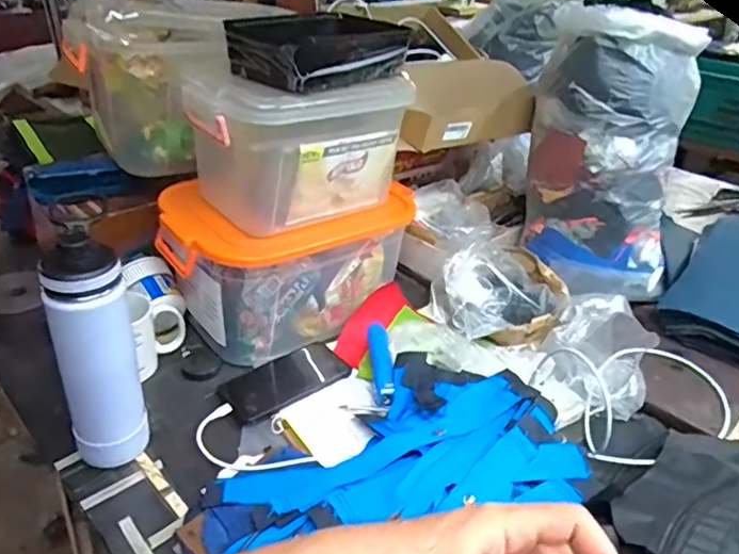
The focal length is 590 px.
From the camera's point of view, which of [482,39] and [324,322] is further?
[482,39]

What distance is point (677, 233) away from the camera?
1.20 metres

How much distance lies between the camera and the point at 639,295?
935 mm

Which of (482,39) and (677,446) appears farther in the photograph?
(482,39)

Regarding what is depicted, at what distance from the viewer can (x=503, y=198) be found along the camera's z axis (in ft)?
3.67

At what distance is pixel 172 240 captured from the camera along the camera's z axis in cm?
79.4

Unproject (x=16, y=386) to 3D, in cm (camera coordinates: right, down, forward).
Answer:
(-42.5, 13.2, 71.2)

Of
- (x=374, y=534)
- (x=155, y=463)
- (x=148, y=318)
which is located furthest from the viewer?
(x=148, y=318)

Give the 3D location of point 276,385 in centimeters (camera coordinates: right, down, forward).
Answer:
(-13.0, 15.1, 83.1)

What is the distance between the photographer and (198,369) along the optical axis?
2.583ft

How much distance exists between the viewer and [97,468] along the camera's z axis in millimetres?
650

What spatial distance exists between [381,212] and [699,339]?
1.680 ft

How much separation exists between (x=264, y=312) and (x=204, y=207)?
190 millimetres

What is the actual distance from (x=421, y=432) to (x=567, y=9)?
62.8 centimetres

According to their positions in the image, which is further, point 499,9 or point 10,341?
point 499,9

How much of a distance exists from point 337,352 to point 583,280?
1.298 ft

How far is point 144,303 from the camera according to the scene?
30.21 inches

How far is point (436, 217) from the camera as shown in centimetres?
103.9

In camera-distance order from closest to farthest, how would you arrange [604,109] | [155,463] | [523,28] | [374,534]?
[374,534] < [155,463] < [604,109] < [523,28]

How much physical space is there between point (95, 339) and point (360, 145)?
1.264 ft

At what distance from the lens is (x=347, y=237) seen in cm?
77.9

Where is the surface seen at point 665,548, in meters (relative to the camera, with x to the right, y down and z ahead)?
(0.251, 0.230, 0.512)

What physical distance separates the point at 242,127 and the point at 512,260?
45.1cm
